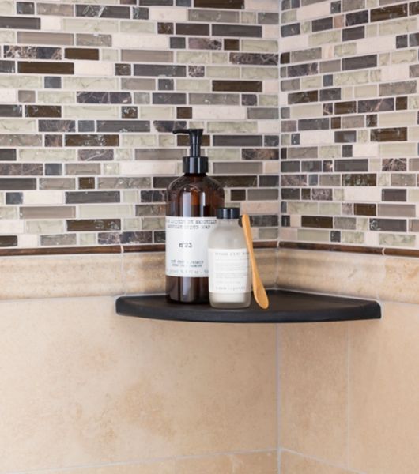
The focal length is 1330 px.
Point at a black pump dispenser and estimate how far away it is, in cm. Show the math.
Pixel: (194, 152)
Opposite edges: (190, 129), (197, 174)
Size in pixels = sqrt((197 - 190)^2 + (174 - 129)^2) = 46 px
Physical size ≈ 5.6 cm
Distance = focal length * physical size / size in pixels = 1330 * 5.6 / 46 = 161.9 cm
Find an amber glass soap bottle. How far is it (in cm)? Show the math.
Pixel: (190, 225)
Opposite edges: (185, 301), (198, 129)
Size in pixels = sqrt((198 - 185)^2 + (301 - 129)^2) = 172 px
Physical size ≈ 21.3 cm
Distance = focal length * physical size / size in pixels = 1330 * 21.3 / 172 = 164.7 cm
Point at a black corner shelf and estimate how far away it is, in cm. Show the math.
Pixel: (254, 314)
Opposite edges: (116, 309), (379, 309)
Size in pixels = 379 - 116 = 263 px
Physical size ≈ 31.8 cm
Distance = focal length * physical size / size in pixels = 1330 * 31.8 / 263 = 160.8 cm
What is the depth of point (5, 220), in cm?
166.3
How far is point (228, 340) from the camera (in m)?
1.771
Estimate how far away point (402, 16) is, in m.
1.610
